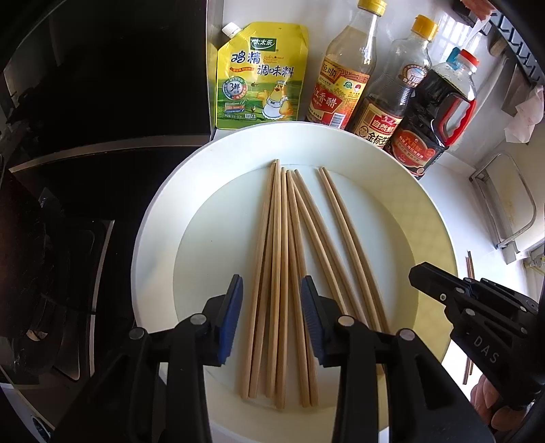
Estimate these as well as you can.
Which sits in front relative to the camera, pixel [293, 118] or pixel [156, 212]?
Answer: Should be pixel [156, 212].
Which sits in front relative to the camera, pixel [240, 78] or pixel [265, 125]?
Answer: Should be pixel [265, 125].
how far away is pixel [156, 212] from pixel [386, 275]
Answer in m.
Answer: Around 0.22 metres, point to point.
